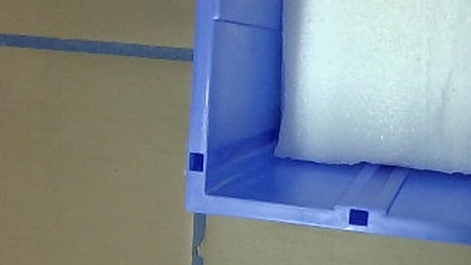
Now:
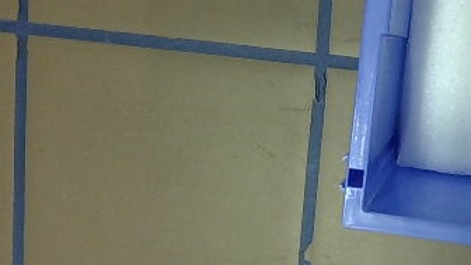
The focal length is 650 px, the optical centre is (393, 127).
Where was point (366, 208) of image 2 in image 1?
[209, 191]
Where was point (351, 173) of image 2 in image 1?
[192, 157]
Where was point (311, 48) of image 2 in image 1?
hidden
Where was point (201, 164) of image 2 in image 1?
[94, 162]
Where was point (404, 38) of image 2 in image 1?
[276, 30]
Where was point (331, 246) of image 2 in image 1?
[223, 240]
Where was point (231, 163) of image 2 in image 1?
[124, 160]
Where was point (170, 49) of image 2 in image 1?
[61, 50]
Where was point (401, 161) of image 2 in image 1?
[279, 153]
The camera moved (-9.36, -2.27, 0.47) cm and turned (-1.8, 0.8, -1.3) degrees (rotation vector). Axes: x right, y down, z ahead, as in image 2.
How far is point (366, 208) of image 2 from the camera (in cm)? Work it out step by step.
Same point in image 1: (209, 191)
Lens distortion: small
Without the rotation = (209, 191) rotated by (1.8, -0.8, 1.3) degrees = (198, 166)
Shift in x = 198 - 366 = -168 px
Pixels from centre = 198 - 393 = -195 px
Depth = (focal length · move right - pixels from centre · move ahead) / shift = (650 · (-9.36) - (-195) · 0.47) / (-168) = (-6084 - (-91.65)) / (-168) = -5992.35 / (-168) = 35.7 cm
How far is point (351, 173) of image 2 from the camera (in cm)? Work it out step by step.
Same point in image 1: (192, 157)
Lens distortion: small
Without the rotation = (192, 157) rotated by (1.8, -0.8, 1.3) degrees = (182, 132)
Shift in x = 182 - 351 = -169 px
Pixels from centre = 182 - 393 = -211 px
Depth = (focal length · move right - pixels from centre · move ahead) / shift = (650 · (-9.36) - (-211) · 0.47) / (-169) = (-6084 - (-99.17)) / (-169) = -5984.83 / (-169) = 35.4 cm
